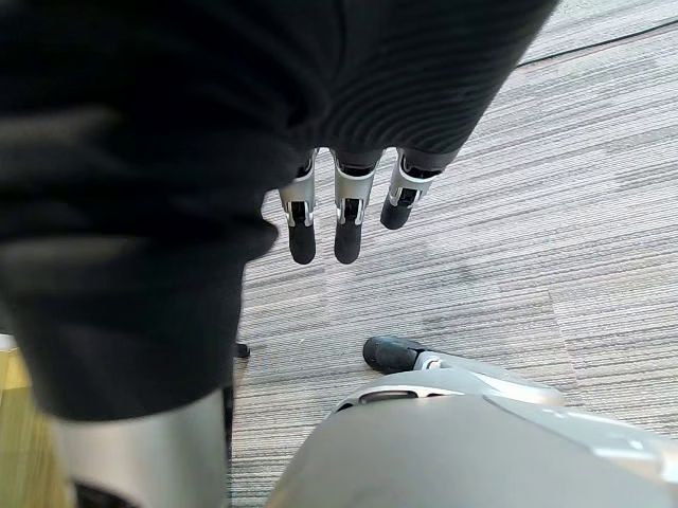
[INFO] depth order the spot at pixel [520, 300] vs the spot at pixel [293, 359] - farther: The spot at pixel [293, 359].
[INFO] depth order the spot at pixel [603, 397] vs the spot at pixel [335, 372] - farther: The spot at pixel [335, 372].
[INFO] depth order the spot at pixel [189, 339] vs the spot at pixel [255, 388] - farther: The spot at pixel [255, 388].
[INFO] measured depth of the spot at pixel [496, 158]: 58cm.
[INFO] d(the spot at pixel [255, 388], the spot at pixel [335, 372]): 17cm.
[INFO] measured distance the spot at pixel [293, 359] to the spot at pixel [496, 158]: 53cm.
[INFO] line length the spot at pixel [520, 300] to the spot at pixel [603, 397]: 16cm.
